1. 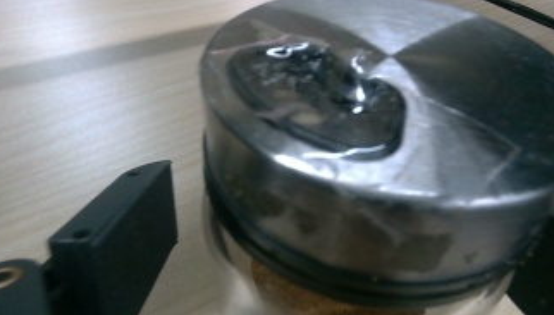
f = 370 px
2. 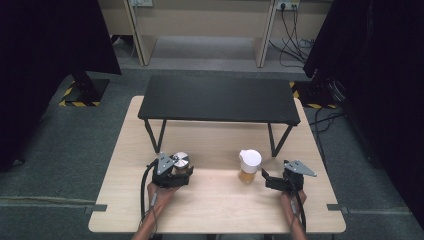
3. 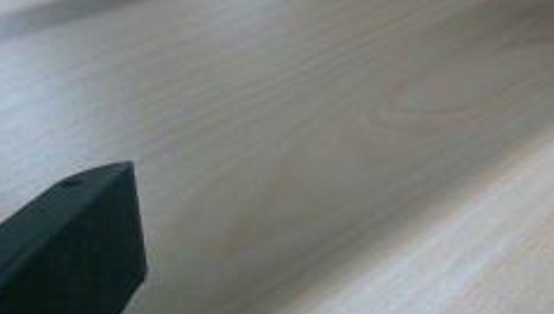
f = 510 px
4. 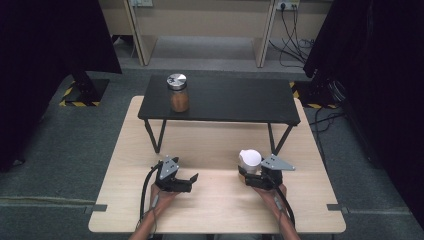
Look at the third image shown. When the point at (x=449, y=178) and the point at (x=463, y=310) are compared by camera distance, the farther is the point at (x=449, y=178).
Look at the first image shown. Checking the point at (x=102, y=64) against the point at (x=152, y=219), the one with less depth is the point at (x=152, y=219).
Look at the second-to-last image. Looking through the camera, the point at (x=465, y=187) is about 17.1cm away.
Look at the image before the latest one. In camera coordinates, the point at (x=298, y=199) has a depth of 17.3cm.
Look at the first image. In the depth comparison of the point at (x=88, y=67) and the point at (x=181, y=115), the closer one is the point at (x=181, y=115).
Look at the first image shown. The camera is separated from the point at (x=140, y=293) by 7.9cm.
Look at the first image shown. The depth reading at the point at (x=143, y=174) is 8.7cm.
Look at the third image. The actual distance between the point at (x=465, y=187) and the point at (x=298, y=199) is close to 5.8cm.
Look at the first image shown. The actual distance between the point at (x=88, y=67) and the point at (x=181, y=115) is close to 9.1cm.
